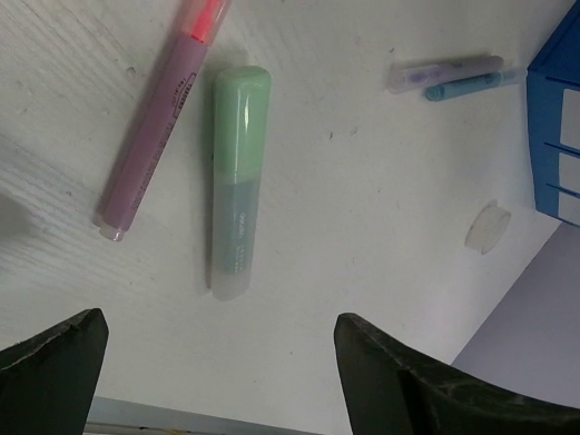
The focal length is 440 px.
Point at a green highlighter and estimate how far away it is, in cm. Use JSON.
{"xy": [244, 88], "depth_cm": 16.7}
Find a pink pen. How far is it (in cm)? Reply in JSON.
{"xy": [204, 17], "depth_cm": 15.2}
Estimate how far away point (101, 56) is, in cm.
14.4
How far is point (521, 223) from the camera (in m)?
0.58
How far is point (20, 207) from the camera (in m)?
0.15
